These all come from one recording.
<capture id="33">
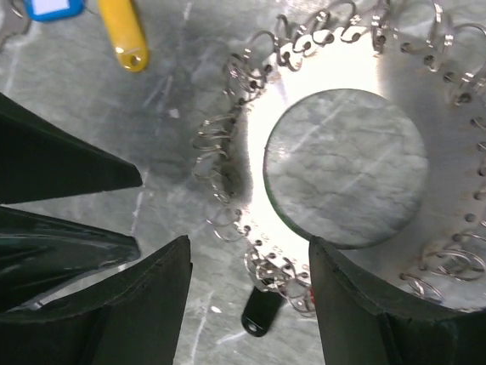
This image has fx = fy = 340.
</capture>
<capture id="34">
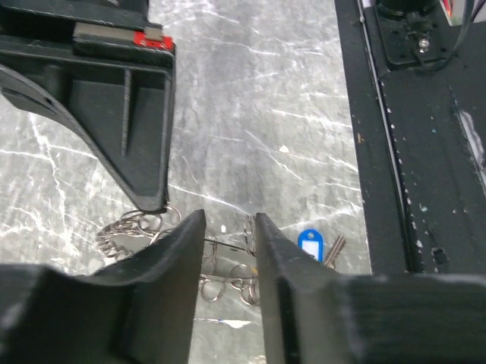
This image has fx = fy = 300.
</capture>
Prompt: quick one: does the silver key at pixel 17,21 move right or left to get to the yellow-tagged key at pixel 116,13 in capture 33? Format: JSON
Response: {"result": "right"}

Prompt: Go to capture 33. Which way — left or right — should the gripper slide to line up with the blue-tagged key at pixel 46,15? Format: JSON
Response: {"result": "left"}

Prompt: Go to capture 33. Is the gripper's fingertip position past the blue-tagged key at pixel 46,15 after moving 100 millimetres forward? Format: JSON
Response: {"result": false}

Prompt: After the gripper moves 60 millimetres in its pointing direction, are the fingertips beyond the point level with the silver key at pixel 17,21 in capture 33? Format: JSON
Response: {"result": false}

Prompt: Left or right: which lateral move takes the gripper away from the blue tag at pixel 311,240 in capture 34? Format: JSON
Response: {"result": "left"}

